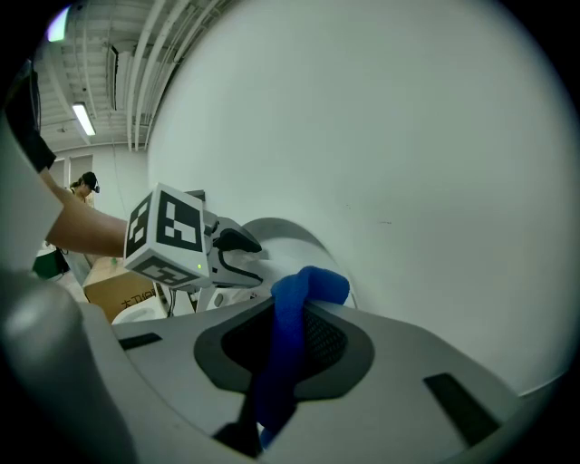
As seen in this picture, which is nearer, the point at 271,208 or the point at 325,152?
the point at 325,152

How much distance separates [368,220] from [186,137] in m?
0.991

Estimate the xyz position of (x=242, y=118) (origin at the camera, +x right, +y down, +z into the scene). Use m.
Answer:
(-0.146, -0.348, 0.341)

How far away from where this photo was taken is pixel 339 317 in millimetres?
67

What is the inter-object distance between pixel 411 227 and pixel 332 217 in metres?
0.142

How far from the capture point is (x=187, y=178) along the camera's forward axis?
2.061 feet

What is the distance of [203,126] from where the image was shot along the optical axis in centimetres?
47.8

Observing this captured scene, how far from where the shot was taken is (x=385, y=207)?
7.91 inches

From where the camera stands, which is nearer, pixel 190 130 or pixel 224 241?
pixel 224 241

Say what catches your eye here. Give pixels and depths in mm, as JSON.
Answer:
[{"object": "cloth", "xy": [304, 291], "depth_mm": 94}]

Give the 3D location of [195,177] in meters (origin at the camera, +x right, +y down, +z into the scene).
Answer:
(-0.458, -0.260, 0.565)

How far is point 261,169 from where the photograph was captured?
33.4 cm

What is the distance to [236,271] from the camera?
193mm

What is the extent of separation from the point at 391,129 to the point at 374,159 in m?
0.063

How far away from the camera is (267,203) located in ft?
1.118

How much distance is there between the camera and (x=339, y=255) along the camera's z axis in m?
0.259

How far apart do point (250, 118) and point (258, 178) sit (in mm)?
190

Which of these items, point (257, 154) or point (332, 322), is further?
point (257, 154)
